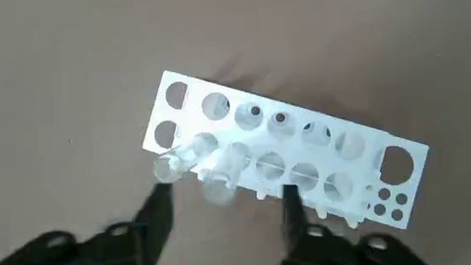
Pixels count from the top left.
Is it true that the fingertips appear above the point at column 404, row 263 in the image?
yes
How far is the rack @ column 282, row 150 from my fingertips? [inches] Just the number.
4.7
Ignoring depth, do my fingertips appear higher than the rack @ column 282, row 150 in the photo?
no
